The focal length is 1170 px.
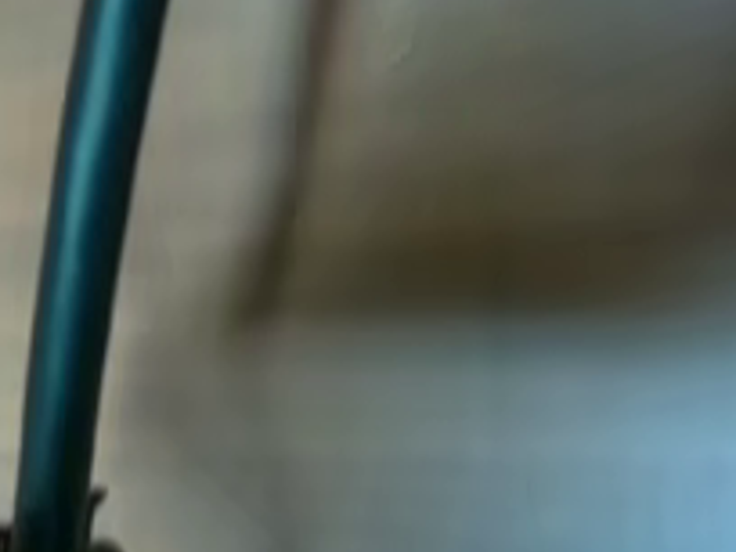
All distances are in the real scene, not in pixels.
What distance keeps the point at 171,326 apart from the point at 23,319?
0.018m

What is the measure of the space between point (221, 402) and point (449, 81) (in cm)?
4.2

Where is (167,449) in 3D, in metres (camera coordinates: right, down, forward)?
(-0.021, 0.018, 0.122)

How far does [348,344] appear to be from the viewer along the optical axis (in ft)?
0.356

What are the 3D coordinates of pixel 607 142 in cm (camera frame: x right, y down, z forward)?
(1.7, -1.0, 9.2)

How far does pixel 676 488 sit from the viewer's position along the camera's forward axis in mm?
106

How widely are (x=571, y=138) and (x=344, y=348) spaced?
0.029 metres

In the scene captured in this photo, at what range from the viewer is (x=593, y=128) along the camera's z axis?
92mm

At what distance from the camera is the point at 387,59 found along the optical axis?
0.307 feet

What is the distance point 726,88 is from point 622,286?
18mm

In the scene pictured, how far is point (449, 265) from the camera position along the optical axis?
101 millimetres

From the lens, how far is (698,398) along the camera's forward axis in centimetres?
10.1

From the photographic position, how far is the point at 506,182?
96mm

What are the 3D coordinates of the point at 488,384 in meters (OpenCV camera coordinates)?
(0.009, 0.009, 0.106)

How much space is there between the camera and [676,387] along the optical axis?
3.97 inches

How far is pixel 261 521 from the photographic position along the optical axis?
0.404 ft

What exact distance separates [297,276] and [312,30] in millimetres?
23
